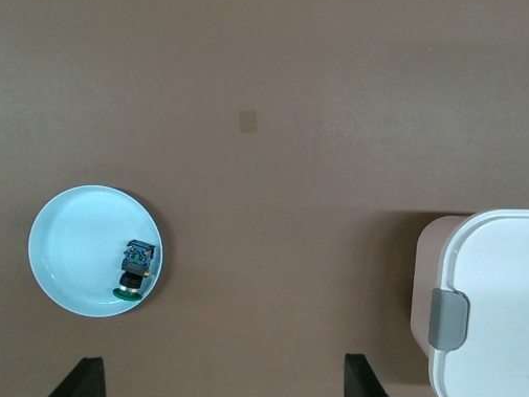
**Question:** Can you estimate how wide the light blue plate at (83, 229) actually is? A rough figure will do.
**Answer:** 18 centimetres

